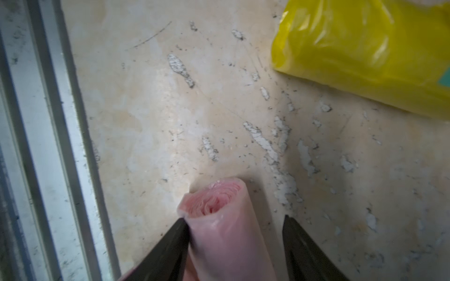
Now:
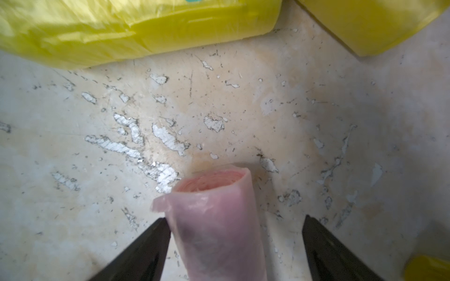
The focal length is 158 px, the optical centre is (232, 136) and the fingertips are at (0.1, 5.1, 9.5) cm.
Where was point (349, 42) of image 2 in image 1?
out of view
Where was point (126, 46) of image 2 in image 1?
[345, 81]
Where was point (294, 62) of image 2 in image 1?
[434, 147]
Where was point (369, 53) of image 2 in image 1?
out of view
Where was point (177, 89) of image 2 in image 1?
[333, 122]
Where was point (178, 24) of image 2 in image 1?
[409, 92]
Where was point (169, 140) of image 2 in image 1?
[306, 159]
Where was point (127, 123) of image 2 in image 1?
[281, 127]
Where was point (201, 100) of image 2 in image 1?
[347, 140]
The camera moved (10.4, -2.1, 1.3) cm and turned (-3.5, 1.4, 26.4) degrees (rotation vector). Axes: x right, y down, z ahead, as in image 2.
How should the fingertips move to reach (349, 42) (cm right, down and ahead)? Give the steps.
Same point in image 1: out of view, so can't triangulate
Depth by eye ≈ 11.4 cm
Right of the camera ≈ 8.5 cm
Down from the camera ≈ -6.4 cm
From the fingertips = (right, down, depth) - fingertips = (8.5, -6.4, 11.4) - (0.1, 5.1, 9.5) = (8.4, -11.5, 1.9) cm
Would the fingertips close on that exact spot? no
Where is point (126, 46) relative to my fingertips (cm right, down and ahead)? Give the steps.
Same point in image 1: (345, 81)
Lens distortion: small
With the camera's turn undone = (345, 81) rotated by (3.5, -1.4, -26.4) degrees = (304, 26)
Disparity in x = 304 - 126 = 178 px
Pixels from centre = 304 - 232 = 72 px
Depth = (focal length · move right - pixels from centre · move ahead) / disparity = (158 · 10.4 - 72 · 1.3) / 178 = (1643.2 - 93.6) / 178 = 1549.6 / 178 = 8.7 cm
Right of the camera ≈ -5.9 cm
Down from the camera ≈ -4.7 cm
From the fingertips = (right, down, depth) - fingertips = (-5.9, -4.7, 8.7) - (0.1, 5.1, 9.5) = (-6.0, -9.8, -0.8) cm
Would the fingertips close on that exact spot? no
